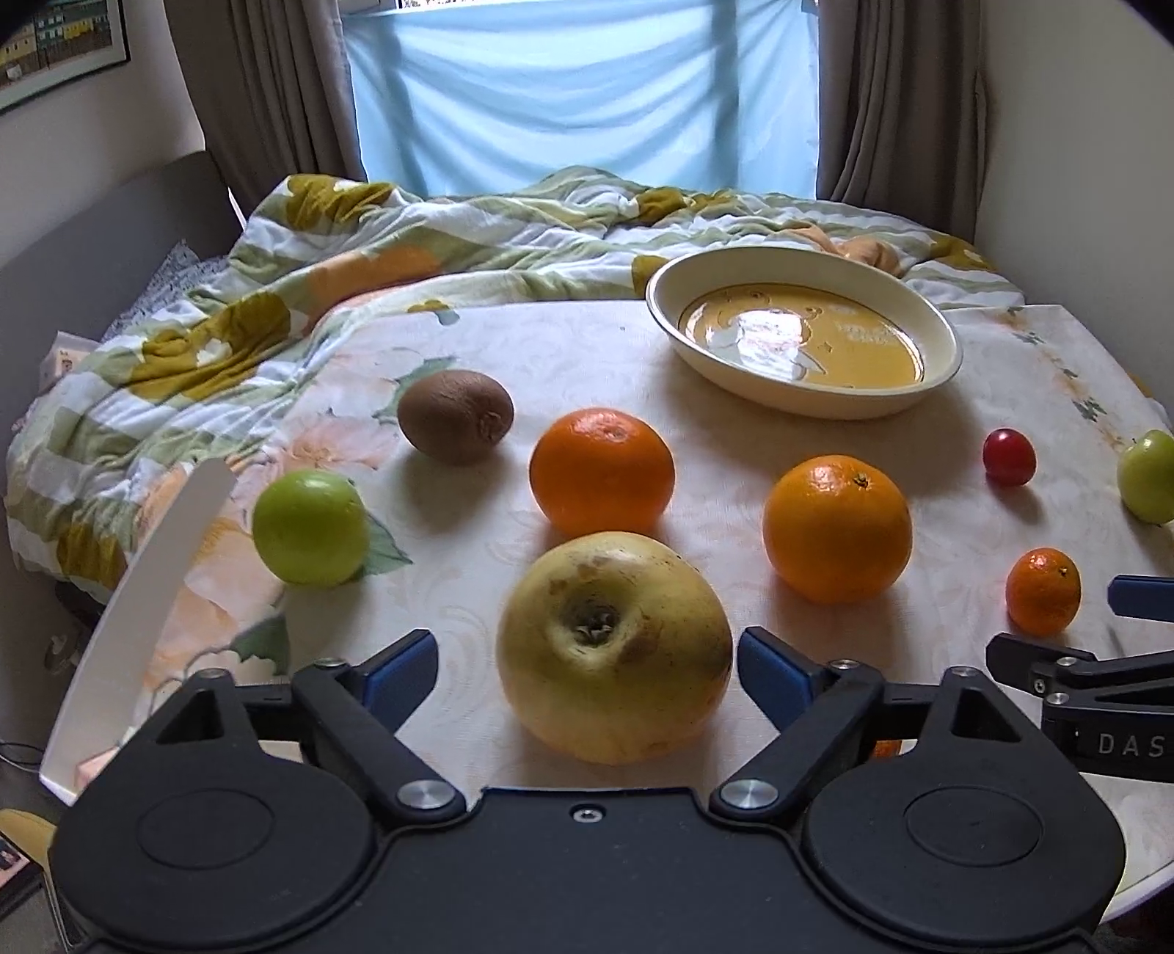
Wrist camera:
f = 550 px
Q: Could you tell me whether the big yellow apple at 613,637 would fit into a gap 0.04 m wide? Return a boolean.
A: false
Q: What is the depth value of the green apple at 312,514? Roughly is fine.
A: about 0.20 m
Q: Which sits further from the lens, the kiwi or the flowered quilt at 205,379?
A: the flowered quilt
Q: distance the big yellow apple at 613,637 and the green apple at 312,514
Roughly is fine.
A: about 0.13 m
